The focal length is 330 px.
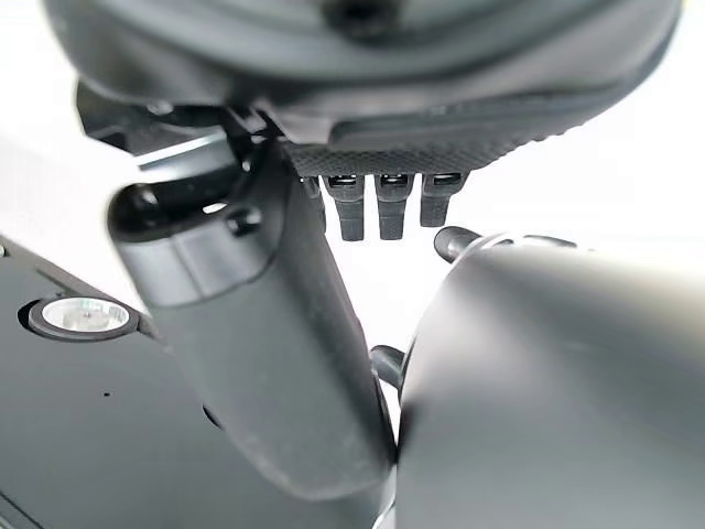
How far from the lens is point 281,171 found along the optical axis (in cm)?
6.5

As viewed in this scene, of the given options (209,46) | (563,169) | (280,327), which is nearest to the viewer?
(209,46)

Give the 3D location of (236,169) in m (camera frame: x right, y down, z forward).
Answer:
(-0.021, -0.019, 0.060)

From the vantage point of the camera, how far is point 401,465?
0.090 meters

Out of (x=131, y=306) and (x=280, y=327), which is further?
(x=131, y=306)

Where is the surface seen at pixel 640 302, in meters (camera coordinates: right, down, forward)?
(0.060, 0.006, 0.068)

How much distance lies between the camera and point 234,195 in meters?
0.058

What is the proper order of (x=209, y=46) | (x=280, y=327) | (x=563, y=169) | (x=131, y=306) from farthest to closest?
(x=131, y=306) → (x=563, y=169) → (x=280, y=327) → (x=209, y=46)

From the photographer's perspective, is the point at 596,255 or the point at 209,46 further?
the point at 596,255

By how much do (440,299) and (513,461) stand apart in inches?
2.08

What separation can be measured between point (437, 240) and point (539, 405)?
1.716 ft

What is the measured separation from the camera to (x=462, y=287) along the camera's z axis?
10.1 centimetres

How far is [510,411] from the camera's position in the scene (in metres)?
0.066

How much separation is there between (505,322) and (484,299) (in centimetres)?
1.2

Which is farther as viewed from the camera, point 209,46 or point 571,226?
point 571,226

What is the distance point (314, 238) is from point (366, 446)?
0.058m

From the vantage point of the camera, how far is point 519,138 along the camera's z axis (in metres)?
0.063

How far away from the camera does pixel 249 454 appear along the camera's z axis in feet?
0.274

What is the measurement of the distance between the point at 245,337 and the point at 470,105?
0.058 m

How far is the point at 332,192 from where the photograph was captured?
5.49 inches

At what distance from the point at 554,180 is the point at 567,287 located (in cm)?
54.1

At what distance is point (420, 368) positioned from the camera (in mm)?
95

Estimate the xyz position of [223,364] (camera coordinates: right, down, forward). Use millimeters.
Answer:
(-26, 18, 66)
